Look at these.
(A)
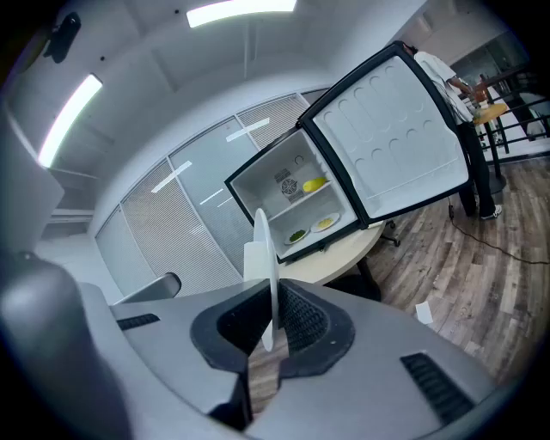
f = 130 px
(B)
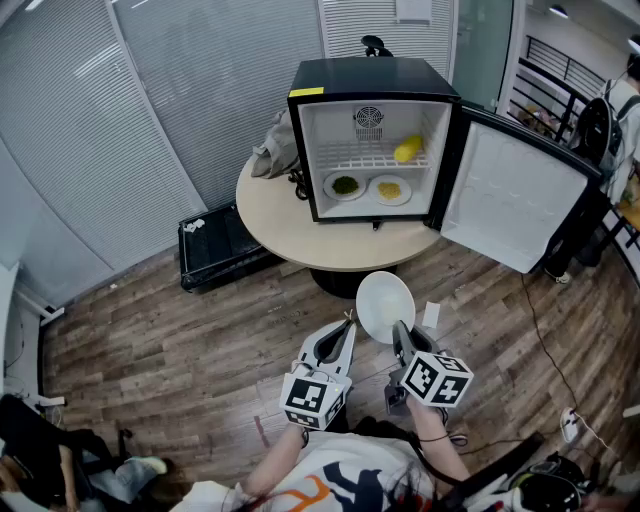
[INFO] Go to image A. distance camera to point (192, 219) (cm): 148
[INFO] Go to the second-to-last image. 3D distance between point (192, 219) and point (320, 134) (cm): 166
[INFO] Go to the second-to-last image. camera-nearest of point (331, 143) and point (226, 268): point (331, 143)
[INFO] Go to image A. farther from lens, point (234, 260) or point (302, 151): point (234, 260)
